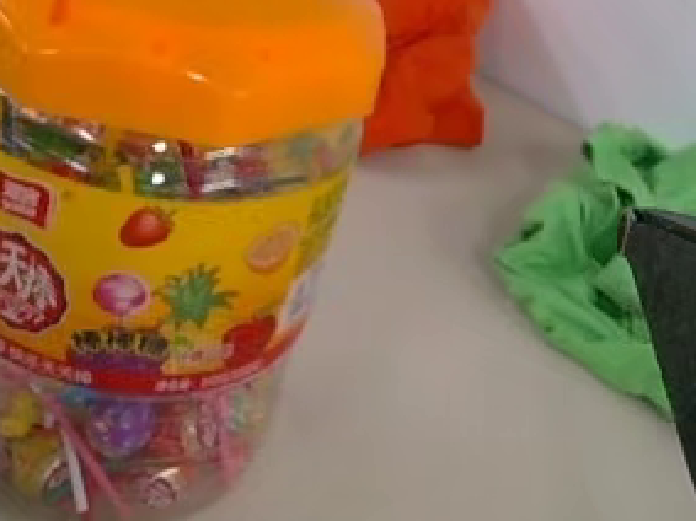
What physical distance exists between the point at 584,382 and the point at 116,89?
336 mm

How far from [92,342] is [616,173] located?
1.350 ft

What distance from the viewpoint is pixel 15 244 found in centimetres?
29.2

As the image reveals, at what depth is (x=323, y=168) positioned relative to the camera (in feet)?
1.014

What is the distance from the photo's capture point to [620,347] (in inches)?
20.40

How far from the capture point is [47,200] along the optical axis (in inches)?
11.05

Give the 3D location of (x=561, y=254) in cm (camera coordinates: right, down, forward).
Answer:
(12.1, -0.5, 57.6)

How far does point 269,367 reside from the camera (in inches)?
13.98

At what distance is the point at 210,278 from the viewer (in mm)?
304

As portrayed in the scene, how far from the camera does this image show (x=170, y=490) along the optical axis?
0.364m

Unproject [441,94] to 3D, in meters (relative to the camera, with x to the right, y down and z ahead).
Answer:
(0.064, -0.119, 0.693)

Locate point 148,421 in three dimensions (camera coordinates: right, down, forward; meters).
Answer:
(-0.070, 0.056, 0.335)

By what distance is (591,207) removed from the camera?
59.3 centimetres

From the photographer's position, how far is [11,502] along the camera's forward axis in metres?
0.362
